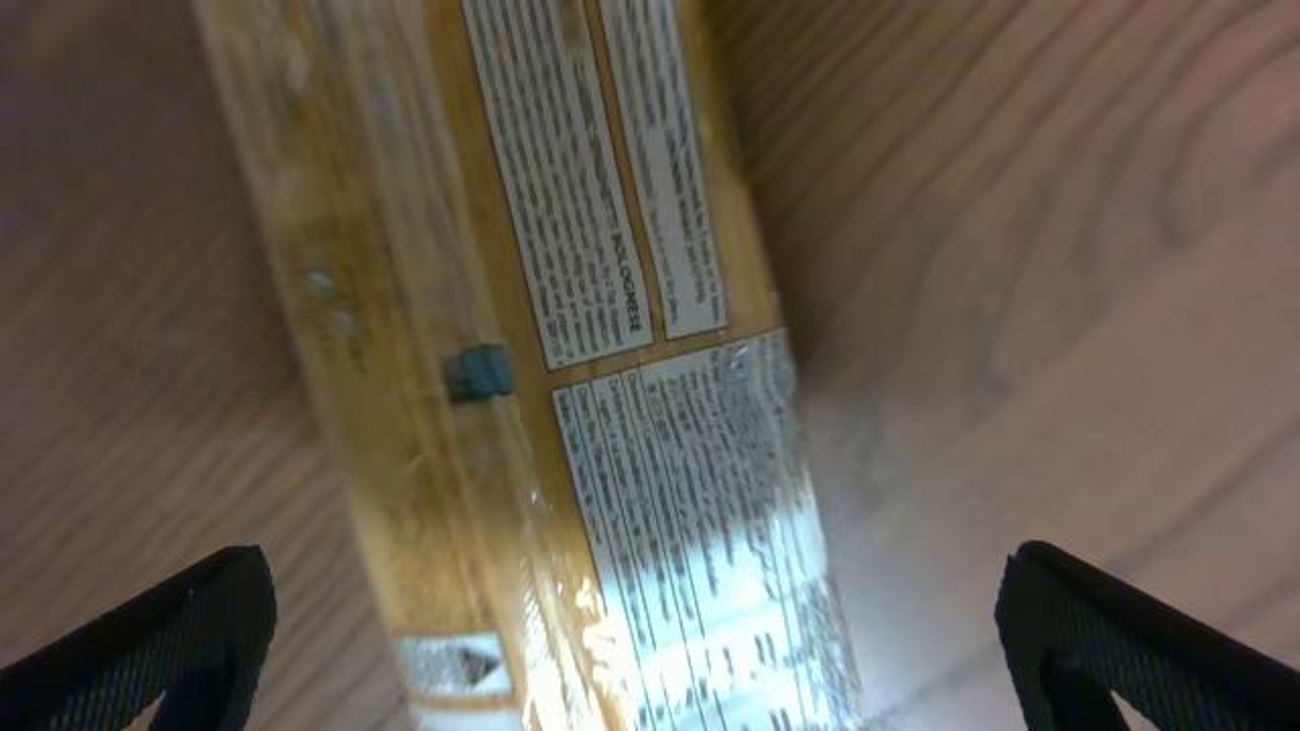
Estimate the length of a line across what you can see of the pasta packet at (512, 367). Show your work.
Physical size ≈ 8.2 cm
Endpoints: (319, 417), (777, 299)
Size in pixels = sqrt((777 - 319)^2 + (417 - 299)^2) = 473 px
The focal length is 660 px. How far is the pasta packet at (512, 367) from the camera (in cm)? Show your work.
Distance = focal length * physical size / size in pixels = 660 * 8.2 / 473 = 11.4 cm
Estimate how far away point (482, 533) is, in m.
0.107
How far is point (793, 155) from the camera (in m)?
0.136
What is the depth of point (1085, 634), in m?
0.070
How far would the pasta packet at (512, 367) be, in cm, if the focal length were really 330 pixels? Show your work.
Distance = focal length * physical size / size in pixels = 330 * 8.2 / 473 = 5.7 cm
